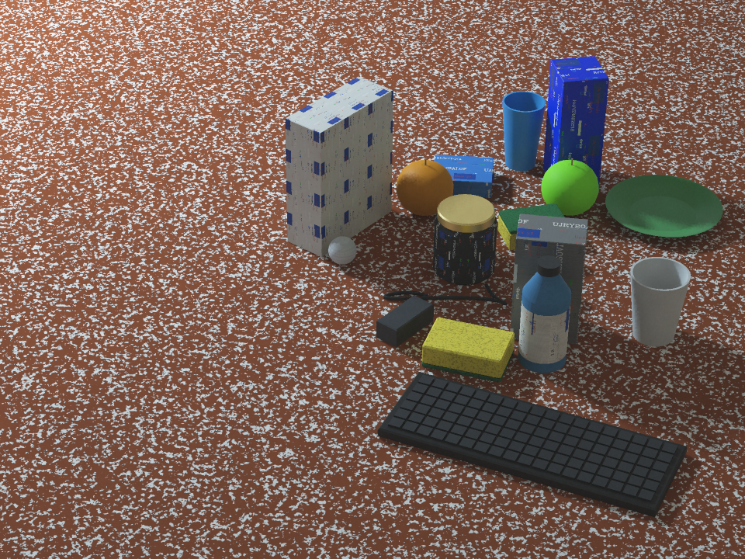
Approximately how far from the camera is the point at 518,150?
281.7cm

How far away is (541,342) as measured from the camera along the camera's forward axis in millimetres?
2398

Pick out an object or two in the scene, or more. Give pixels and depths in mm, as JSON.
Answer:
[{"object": "box", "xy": [576, 112], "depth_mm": 2716}, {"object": "cup", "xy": [657, 299], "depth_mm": 2420}]

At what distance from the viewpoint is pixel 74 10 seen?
3.28 metres

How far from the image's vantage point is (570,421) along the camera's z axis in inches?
91.14

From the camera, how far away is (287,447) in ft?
7.53

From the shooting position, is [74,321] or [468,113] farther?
[468,113]

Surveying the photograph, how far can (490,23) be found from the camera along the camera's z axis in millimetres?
3250

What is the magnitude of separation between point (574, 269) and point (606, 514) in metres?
0.36

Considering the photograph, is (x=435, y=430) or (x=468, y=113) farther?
(x=468, y=113)

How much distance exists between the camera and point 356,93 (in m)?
2.62

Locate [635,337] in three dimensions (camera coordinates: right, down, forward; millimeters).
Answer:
(351, 77, 2485)

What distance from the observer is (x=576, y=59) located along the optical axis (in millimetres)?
2740

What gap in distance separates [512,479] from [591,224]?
58.8 cm

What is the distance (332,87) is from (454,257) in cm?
59.9

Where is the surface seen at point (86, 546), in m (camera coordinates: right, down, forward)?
(-0.330, 0.307, 2.147)

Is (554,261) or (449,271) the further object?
(449,271)

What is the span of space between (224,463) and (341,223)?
504 millimetres
